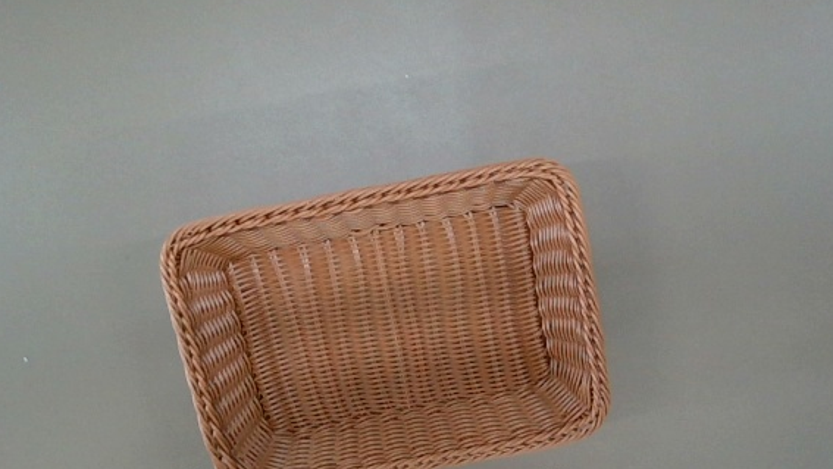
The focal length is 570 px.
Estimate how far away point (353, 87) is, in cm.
46.7
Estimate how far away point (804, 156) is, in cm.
49.0
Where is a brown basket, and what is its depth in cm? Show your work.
Location: (376, 199)
Edge pixels: (186, 369), (596, 291)
Size in pixels = sqrt((596 - 186)^2 + (369 - 291)^2) = 417 px
Actual size: about 32.3 cm
Depth = focal length * actual size / size in pixels = 570 * 32.3 / 417 = 44.2 cm
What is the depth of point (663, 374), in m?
0.519
